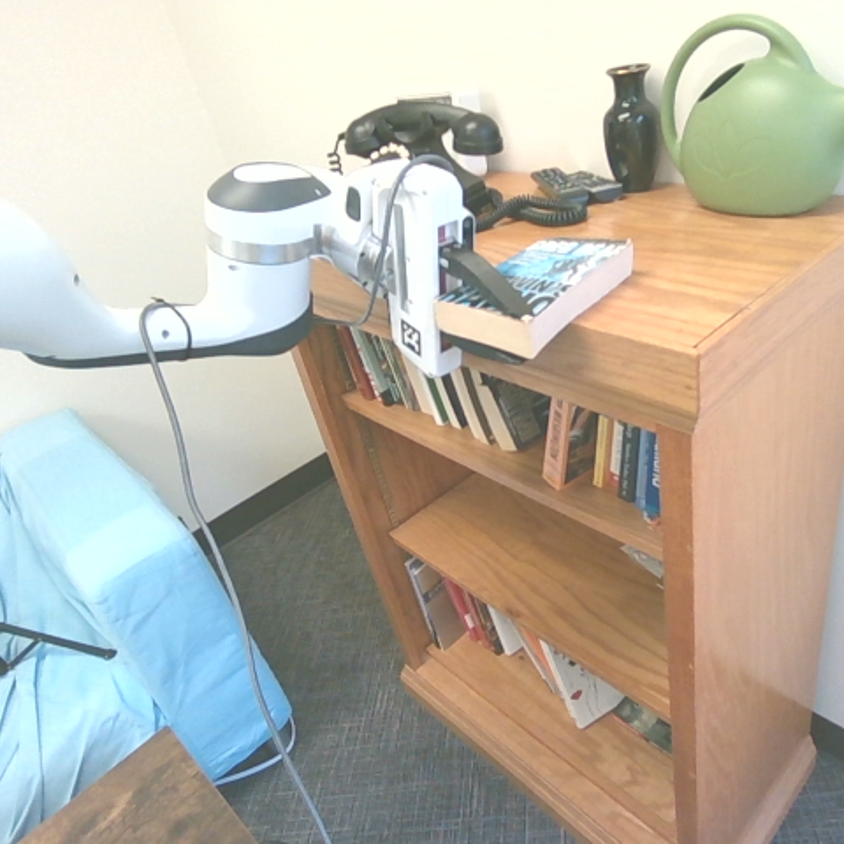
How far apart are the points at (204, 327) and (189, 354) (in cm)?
2.8
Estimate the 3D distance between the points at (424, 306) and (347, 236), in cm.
9.7
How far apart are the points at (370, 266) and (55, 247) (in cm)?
24.7
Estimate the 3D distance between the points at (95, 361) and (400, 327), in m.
0.263
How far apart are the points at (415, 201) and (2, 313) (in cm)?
30.6
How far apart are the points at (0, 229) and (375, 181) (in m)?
0.269
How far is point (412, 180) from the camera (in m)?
0.567
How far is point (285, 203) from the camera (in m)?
0.621
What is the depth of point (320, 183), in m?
0.655
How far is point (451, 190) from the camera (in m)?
0.577
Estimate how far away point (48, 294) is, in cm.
49.9
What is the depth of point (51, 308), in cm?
50.7
